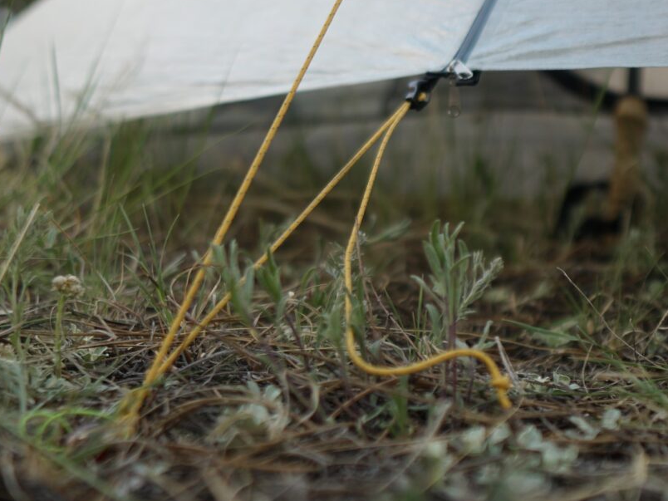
| camera range to the point at (x=124, y=365) | 23.9 inches. |
| est. distance the point at (x=53, y=102) to the tent attachment point seen at (x=433, y=81) | 20.8 inches. |
| camera-to-tent attachment point distance | 27.6 inches. |
| camera depth of the point at (x=480, y=42) | 28.0 inches. |
| sensor-to-point at (x=53, y=102) distance | 40.5 inches. |
| the point at (x=464, y=40) z-depth | 28.0 inches. |
